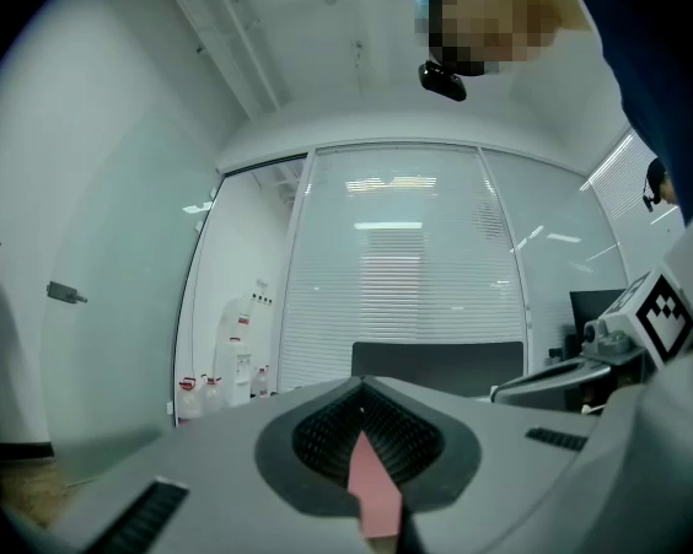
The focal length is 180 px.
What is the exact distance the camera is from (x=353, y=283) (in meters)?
0.92

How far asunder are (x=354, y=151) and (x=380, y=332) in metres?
1.29

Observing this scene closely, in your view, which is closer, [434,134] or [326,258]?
[326,258]

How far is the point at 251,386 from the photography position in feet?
6.73

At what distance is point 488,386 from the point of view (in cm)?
59.0

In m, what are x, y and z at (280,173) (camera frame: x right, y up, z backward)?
(-0.794, 1.241, -2.040)

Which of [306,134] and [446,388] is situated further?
[306,134]

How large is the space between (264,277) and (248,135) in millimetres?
1818

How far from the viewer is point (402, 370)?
70.0cm

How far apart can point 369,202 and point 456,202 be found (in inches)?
20.50

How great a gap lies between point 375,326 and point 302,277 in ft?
1.51

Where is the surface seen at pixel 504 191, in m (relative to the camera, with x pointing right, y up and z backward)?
(1.003, 0.579, -0.908)

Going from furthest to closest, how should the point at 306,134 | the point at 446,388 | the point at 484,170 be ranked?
the point at 306,134, the point at 484,170, the point at 446,388

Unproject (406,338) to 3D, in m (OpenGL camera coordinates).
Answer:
(0.266, -0.276, -0.775)

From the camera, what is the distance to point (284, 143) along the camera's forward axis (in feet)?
4.67

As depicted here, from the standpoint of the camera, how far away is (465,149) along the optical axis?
1089 mm

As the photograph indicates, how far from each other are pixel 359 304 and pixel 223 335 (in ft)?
5.76

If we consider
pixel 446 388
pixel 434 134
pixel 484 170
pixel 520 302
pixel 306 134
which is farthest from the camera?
pixel 306 134

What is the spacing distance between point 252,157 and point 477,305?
2.02m

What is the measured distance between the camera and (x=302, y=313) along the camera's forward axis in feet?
3.01

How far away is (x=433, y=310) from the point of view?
791 mm

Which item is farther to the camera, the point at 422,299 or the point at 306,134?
the point at 306,134

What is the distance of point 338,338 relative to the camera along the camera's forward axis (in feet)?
2.75
